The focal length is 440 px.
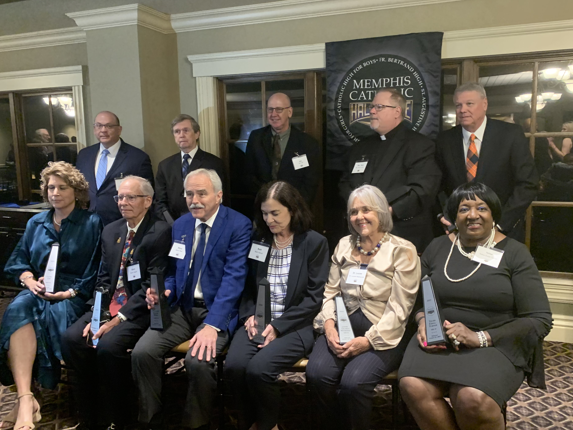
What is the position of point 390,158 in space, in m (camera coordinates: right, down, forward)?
(0.64, -0.35, 2.66)

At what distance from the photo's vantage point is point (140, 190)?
2401mm

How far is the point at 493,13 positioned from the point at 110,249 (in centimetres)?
295

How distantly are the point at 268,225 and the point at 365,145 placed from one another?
987 millimetres

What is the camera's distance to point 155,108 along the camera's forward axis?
149 inches

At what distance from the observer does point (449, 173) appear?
273 centimetres

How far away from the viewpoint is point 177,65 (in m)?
3.94

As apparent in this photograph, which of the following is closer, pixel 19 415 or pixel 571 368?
pixel 19 415

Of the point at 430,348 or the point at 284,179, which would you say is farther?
the point at 284,179

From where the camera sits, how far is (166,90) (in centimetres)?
388

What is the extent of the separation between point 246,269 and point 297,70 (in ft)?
6.45

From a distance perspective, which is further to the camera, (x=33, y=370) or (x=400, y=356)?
(x=33, y=370)

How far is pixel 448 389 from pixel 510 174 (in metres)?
1.46

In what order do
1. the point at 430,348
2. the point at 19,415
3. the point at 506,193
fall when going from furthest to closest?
1. the point at 506,193
2. the point at 19,415
3. the point at 430,348

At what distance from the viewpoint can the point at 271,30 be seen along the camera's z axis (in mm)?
3598

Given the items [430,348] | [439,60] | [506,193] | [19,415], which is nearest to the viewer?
[430,348]

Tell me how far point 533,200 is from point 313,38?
2034mm

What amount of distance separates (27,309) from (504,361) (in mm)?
2380

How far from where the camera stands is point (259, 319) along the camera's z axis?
2109 millimetres

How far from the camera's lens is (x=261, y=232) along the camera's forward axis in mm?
2295

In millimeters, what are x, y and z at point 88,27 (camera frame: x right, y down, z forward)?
(-1702, -1614, 3758)

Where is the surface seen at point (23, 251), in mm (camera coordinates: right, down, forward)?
(-1545, 215, 2584)

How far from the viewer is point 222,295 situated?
220cm
